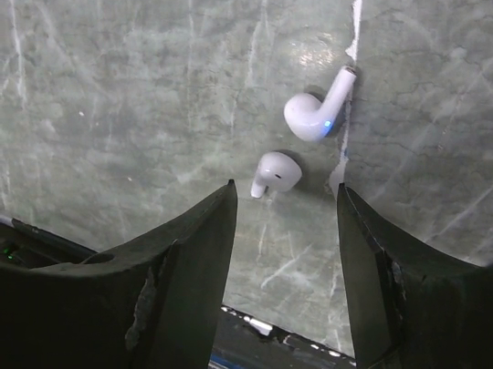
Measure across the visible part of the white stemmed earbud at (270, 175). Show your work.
Actual size ~ 1.8 cm
Edges: (256, 171), (295, 184)
Apparent size = sqrt((295 - 256)**2 + (184 - 171)**2) = 41 px
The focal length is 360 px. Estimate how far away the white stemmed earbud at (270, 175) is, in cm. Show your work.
Distance = focal length * actual size / apparent size = 360 * 1.8 / 41 = 15.8 cm
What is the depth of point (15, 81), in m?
0.208
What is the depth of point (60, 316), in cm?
4.6
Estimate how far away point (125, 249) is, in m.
0.082
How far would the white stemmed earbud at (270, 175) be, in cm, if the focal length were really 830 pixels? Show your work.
Distance = focal length * actual size / apparent size = 830 * 1.8 / 41 = 36.4 cm
